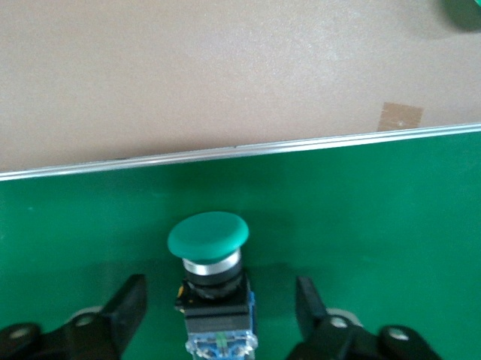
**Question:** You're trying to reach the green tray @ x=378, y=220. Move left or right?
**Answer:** Looks like right.

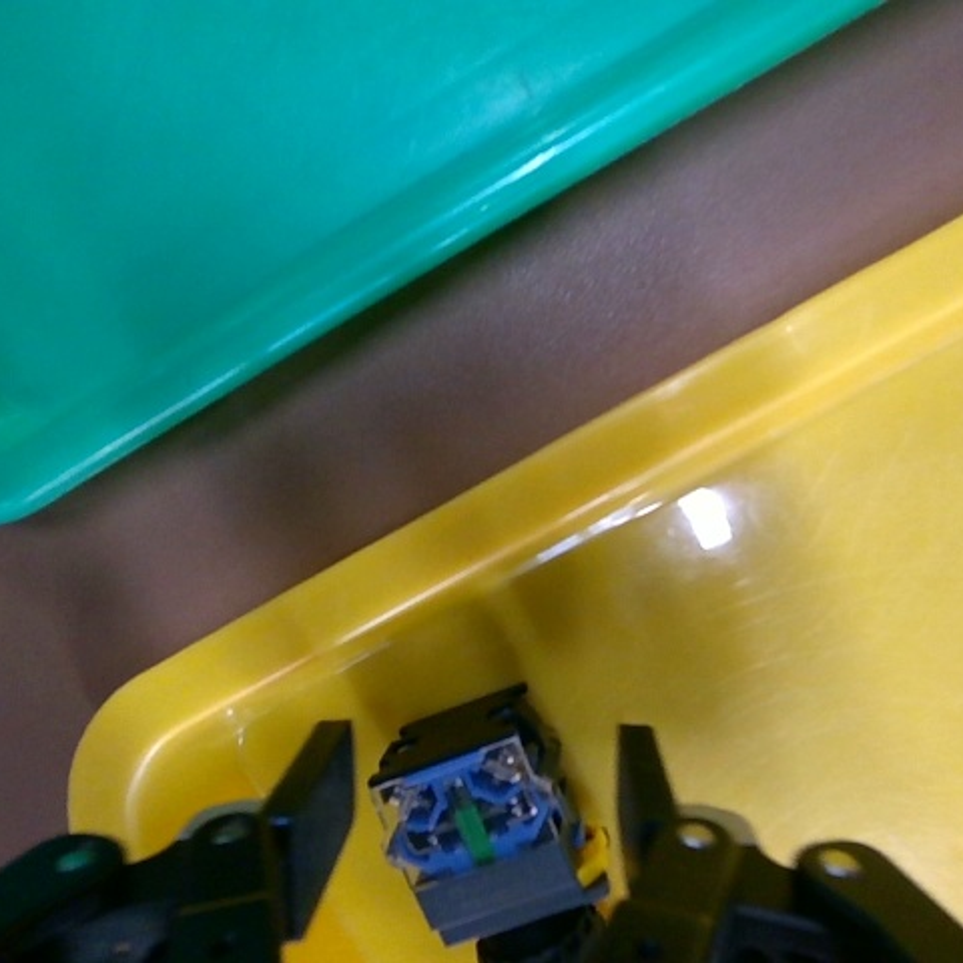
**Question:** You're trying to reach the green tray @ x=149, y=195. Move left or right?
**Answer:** Looks like left.

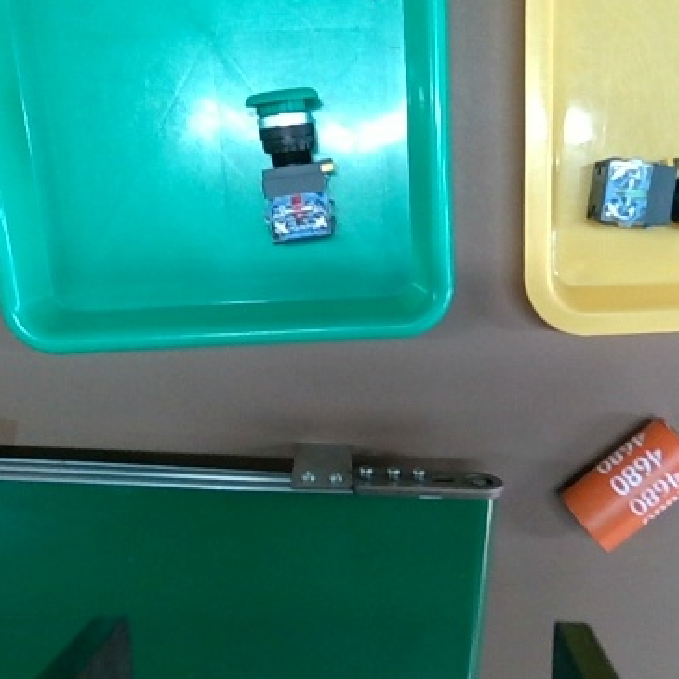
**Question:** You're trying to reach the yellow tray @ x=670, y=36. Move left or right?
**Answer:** Looks like right.

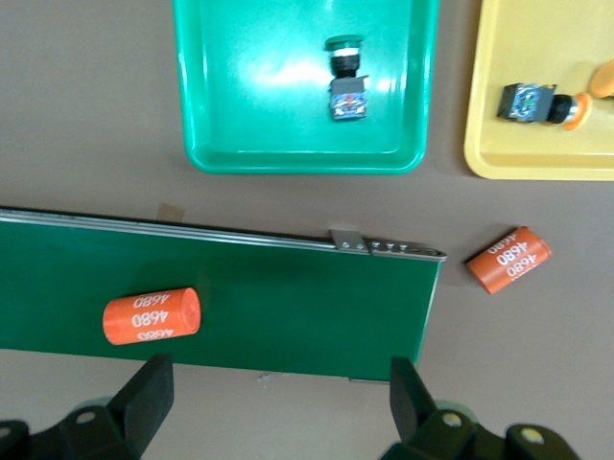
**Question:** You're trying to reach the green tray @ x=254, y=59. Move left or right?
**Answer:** Looks like left.

